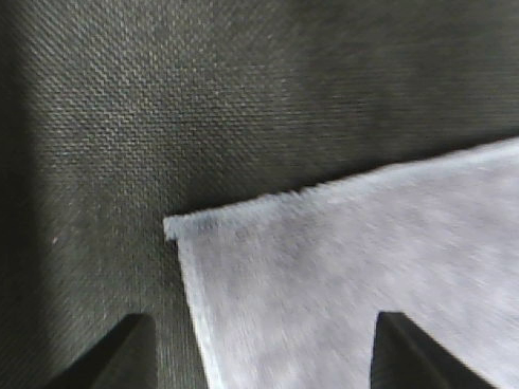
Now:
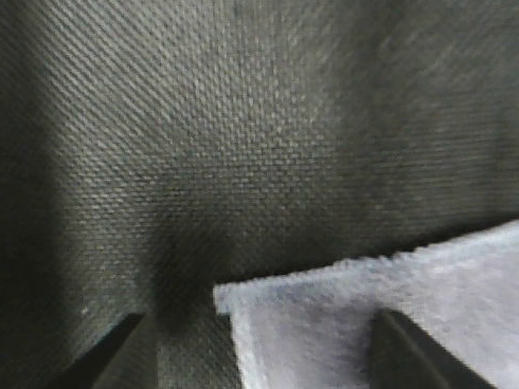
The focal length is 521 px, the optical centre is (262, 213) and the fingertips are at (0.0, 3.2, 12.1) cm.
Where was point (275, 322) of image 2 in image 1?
[212, 244]
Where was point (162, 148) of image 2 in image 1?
[122, 106]
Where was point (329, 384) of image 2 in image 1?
[253, 292]
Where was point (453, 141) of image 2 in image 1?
[346, 105]
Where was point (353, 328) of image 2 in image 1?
[271, 247]
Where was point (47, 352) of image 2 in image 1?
[21, 277]
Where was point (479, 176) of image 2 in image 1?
[364, 132]
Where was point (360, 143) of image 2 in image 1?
[278, 105]
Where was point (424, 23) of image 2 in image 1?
[323, 15]
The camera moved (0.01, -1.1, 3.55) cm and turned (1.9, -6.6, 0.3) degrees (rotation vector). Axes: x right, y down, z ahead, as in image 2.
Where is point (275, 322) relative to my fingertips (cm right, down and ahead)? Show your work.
In image 1: (212, 244)
Lens distortion: small
With the camera's turn undone = (212, 244) rotated by (-1.9, 6.6, -0.3) degrees = (272, 261)
Parallax in y = 261 - 322 = -61 px
Pixels from centre = 261 - 213 = 48 px
Depth = (focal length * move down - pixels from centre * move ahead) / parallax = (521 * (-1.1) - 48 * 3.55) / (-61) = (-573.1 - 170.4) / (-61) = -743.5 / (-61) = 12.2 cm
Right of the camera = (x - centre x) * depth / focal length = (275 - 262) * 12.2 / 521 = 0.3 cm
Down from the camera = (y - centre y) * depth / focal length = (322 - 213) * 12.2 / 521 = 2.6 cm
From the fingertips = (right, down, depth) - fingertips = (0.3, 2.6, 12.2) - (0.0, 3.2, 12.1) = (0.3, -0.6, 0.1) cm
Would closing now pinch that exact spot? yes
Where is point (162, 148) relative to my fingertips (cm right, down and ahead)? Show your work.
In image 1: (122, 106)
Lens distortion: small
With the camera's turn undone = (122, 106) rotated by (-1.9, 6.6, -0.3) degrees = (185, 127)
Parallax in x = 185 - 162 = 23 px
Pixels from centre = 185 - 262 = -77 px
Depth = (focal length * move right - pixels from centre * move ahead) / parallax = (521 * 0.01 - (-77) * 3.55) / 23 = (5.21 - (-273.35)) / 23 = 278.56 / 23 = 12.1 cm
Right of the camera = (x - centre x) * depth / focal length = (162 - 262) * 12.1 / 521 = -2.3 cm
Down from the camera = (y - centre y) * depth / focal length = (148 - 213) * 12.1 / 521 = -1.5 cm
From the fingertips = (right, down, depth) - fingertips = (-2.3, -1.5, 12.1) - (0.0, 3.2, 12.1) = (-2.3, -4.7, 0.0) cm
Would closing now pinch that exact spot? no
